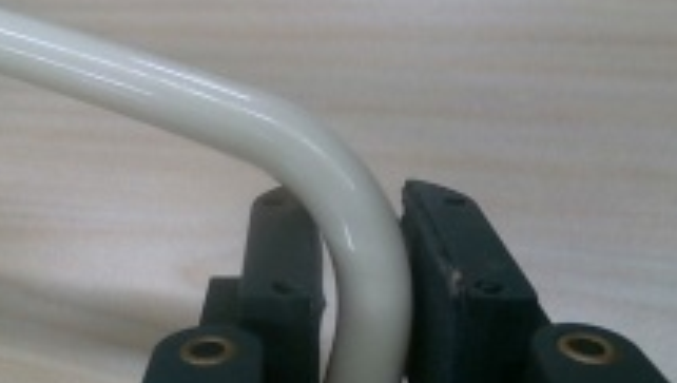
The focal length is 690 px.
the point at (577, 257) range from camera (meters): 0.17
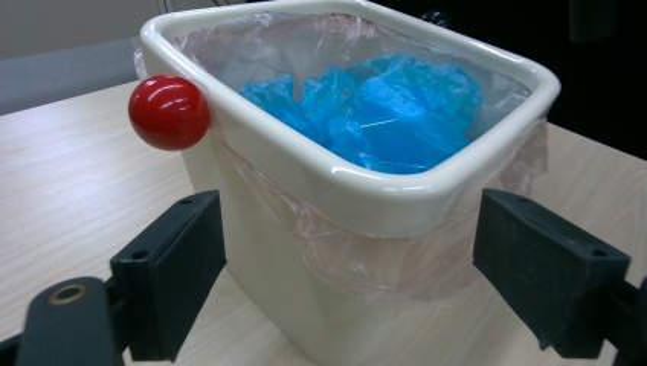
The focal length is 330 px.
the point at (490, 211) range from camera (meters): 0.09
